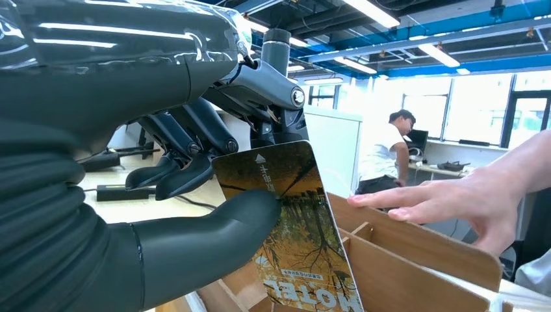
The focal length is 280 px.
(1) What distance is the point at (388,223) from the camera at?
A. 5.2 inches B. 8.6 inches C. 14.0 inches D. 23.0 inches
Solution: B.
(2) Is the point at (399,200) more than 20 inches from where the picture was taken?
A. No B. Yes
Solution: A.
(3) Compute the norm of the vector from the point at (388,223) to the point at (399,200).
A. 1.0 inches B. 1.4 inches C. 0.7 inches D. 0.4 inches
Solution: B.
